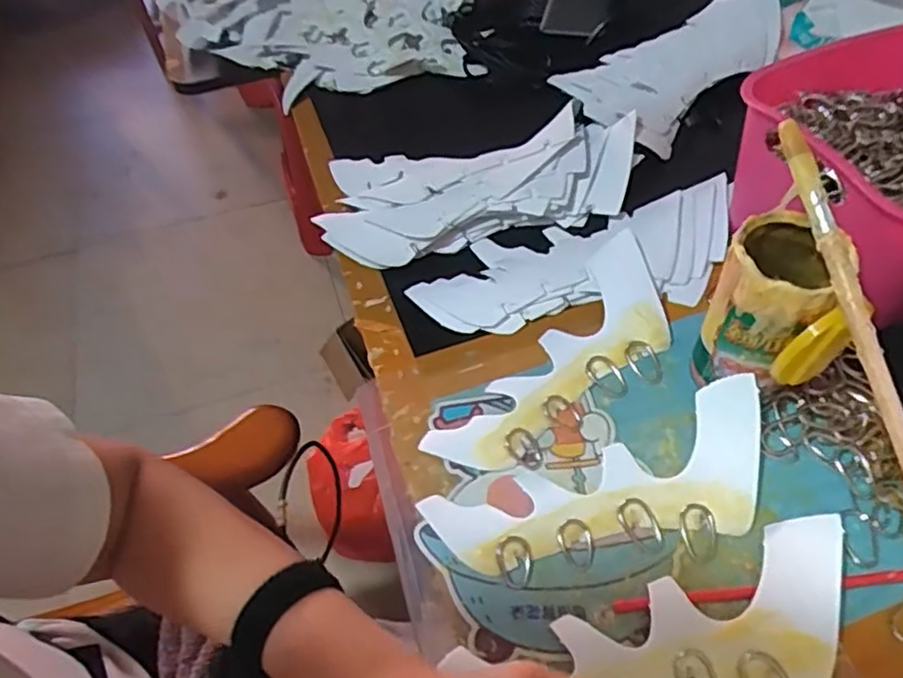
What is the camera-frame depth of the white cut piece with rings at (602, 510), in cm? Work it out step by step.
Edges: (429, 526), (758, 392)
True span across the view ≈ 21.6 cm
Span in pixels = √((758 - 429)² + (526 - 392)²) = 355 px
Focal length ≈ 650 px
Distance = focal length × true span / span in pixels = 650 × 21.6 / 355 = 39.5 cm
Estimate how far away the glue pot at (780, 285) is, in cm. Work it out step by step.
Edges: (780, 207), (780, 383)
True span across the view ≈ 11.1 cm
Span in pixels = 383 - 207 = 176 px
Distance = focal length × true span / span in pixels = 650 × 11.1 / 176 = 41.0 cm
